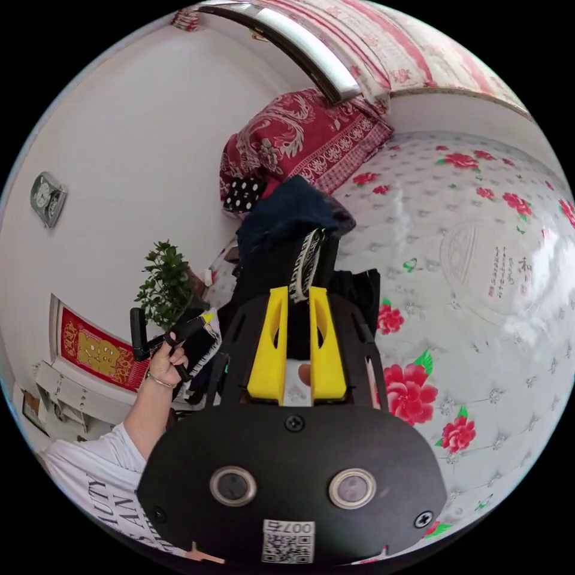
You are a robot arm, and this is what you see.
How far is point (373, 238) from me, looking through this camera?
0.54 m
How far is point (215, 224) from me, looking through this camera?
1.19 m
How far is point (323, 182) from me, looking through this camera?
0.86 m
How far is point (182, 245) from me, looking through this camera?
1.12 m
